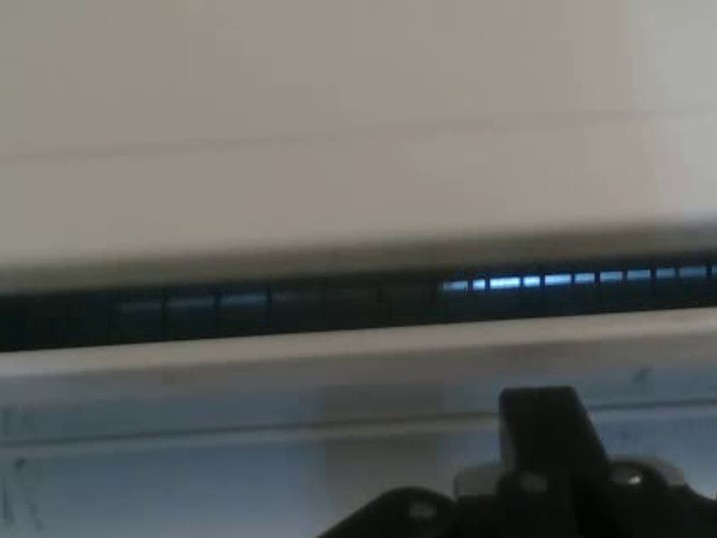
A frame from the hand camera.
Depth estimate for pixel [353, 226], please. I need it in m.
0.179 m
What's the depth to pixel [566, 236] in m?
0.180 m
What's the z-distance of pixel [372, 275] from the camera in m?
0.188 m
Distance between pixel [372, 275] and pixel [635, 248] please
I need it in m.
0.047 m
What depth would a depth sensor at the camera report for pixel [176, 270] in m?
0.181 m
Compute the depth of pixel [674, 177] in camera coordinates. I need it in m.
0.181 m
